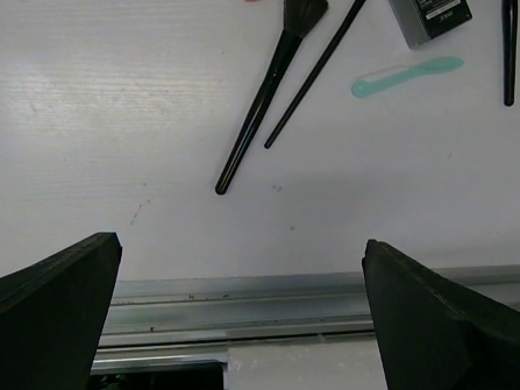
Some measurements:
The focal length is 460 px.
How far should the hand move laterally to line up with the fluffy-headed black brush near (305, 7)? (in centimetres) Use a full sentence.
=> The side-to-side move that centers the gripper on the fluffy-headed black brush near (305, 7) is 4.4 cm to the right.
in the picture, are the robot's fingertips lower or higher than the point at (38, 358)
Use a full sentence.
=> The robot's fingertips are higher in the picture.
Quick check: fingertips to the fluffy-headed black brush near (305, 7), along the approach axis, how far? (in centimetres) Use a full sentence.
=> The axial distance from the jaws to the fluffy-headed black brush near (305, 7) is 28.2 cm.
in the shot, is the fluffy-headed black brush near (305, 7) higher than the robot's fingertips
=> Yes.
